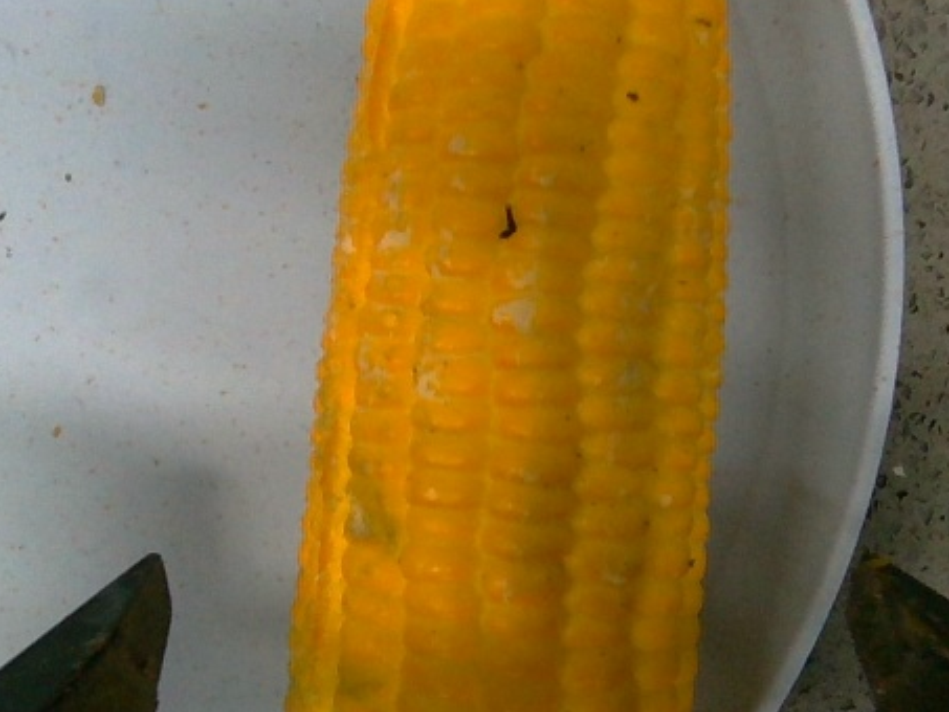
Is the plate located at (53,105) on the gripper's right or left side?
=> left
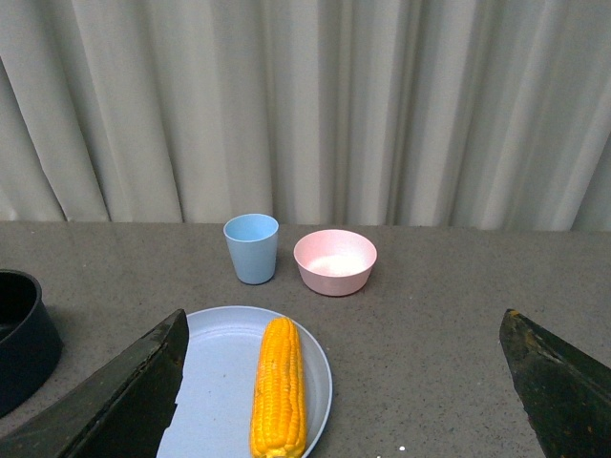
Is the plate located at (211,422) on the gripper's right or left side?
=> left
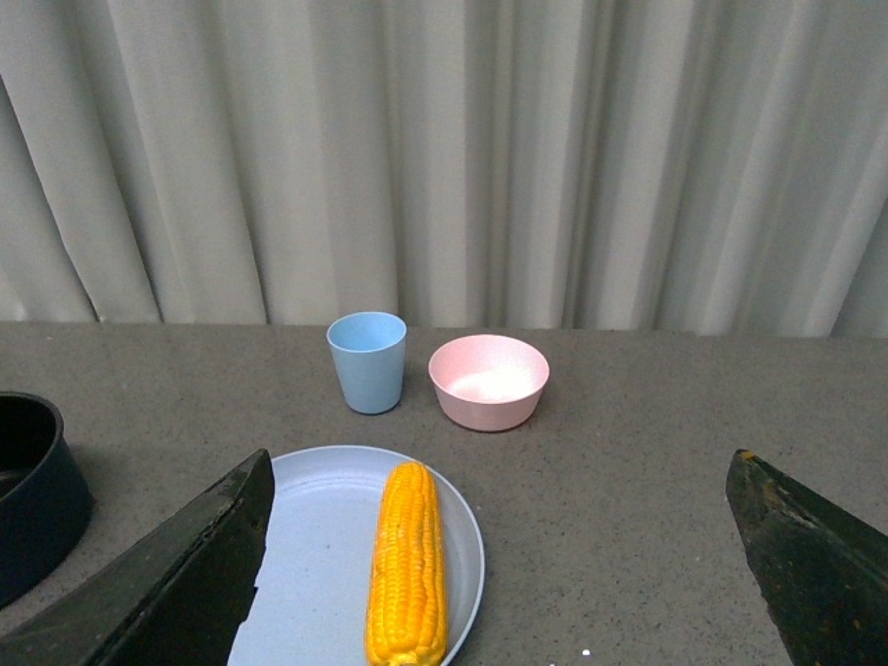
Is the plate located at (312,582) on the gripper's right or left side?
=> left
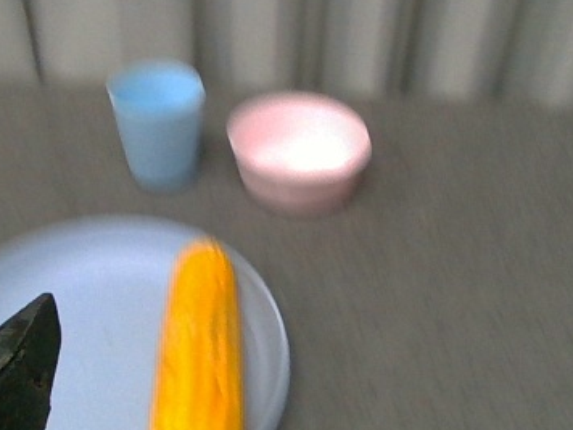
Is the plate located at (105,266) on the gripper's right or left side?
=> left
